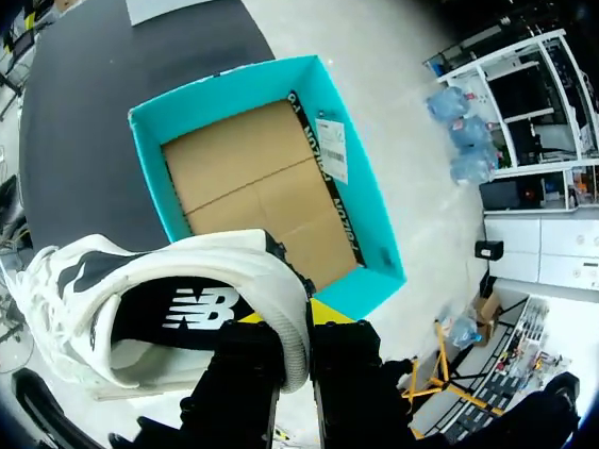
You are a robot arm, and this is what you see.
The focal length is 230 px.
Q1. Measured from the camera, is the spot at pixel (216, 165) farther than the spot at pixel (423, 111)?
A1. no

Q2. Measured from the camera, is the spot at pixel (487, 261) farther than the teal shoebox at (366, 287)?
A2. yes

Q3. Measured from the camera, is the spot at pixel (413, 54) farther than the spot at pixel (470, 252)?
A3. no

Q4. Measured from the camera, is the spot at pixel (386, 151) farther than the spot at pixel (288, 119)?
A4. yes

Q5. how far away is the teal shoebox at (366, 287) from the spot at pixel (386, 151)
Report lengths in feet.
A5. approximately 4.4 feet

